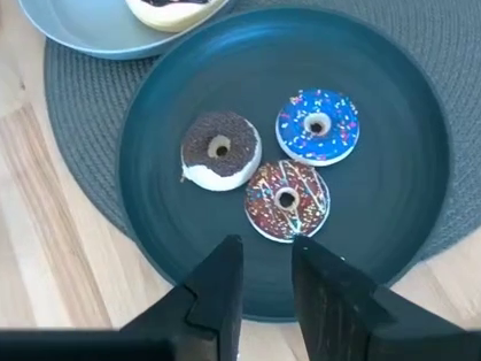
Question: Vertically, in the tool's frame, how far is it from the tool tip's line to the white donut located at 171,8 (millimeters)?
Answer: up: 85 mm

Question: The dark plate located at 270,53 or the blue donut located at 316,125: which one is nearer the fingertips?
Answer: the blue donut

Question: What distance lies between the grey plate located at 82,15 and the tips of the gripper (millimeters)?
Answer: roughly 271 mm

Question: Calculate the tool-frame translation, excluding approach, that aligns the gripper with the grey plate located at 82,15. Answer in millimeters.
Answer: left: 133 mm and up: 84 mm

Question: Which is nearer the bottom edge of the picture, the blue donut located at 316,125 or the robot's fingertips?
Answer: the robot's fingertips

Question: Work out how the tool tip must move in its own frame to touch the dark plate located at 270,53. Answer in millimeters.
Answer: right: 10 mm, up: 56 mm and forward: 169 mm

